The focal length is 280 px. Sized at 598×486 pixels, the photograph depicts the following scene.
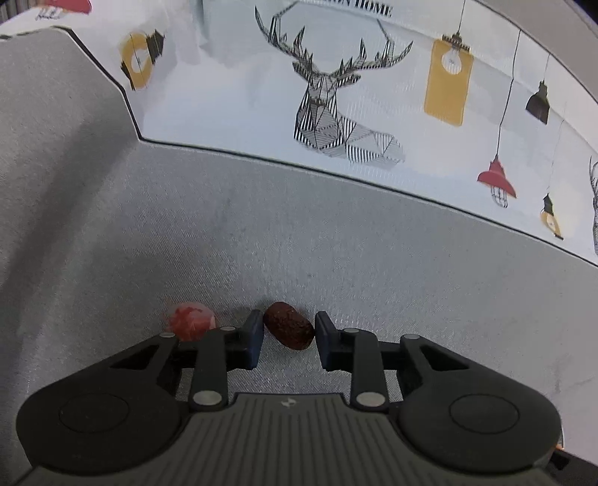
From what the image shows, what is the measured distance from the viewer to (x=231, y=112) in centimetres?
26.4

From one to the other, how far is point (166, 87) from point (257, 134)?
120mm

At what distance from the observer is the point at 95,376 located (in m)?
0.058

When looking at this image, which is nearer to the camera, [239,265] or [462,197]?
[239,265]

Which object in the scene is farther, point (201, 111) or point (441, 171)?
point (441, 171)

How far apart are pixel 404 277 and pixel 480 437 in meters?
0.185

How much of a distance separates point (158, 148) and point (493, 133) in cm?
41.0

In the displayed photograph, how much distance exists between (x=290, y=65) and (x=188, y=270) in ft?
0.839

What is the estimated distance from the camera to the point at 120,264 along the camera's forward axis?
177mm

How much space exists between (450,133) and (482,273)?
0.179m

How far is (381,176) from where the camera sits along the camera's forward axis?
0.863 feet

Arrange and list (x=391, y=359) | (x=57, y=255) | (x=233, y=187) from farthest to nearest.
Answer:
(x=233, y=187) > (x=57, y=255) > (x=391, y=359)

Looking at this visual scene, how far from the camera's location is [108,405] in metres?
0.049

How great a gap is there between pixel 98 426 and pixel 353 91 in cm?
34.3

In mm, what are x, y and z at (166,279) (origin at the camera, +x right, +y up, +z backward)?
(-88, -20, -181)

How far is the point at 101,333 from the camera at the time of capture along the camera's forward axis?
15.3 cm

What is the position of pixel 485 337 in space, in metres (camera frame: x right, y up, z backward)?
(0.174, -0.078, -0.199)

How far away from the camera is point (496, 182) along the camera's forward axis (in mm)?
290

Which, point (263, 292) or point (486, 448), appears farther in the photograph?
point (263, 292)

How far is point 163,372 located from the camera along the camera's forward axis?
0.071m

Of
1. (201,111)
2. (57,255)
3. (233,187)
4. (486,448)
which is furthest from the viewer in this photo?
(201,111)

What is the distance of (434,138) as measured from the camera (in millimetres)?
287

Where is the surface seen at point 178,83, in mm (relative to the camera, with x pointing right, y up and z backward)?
(-127, 188, -253)
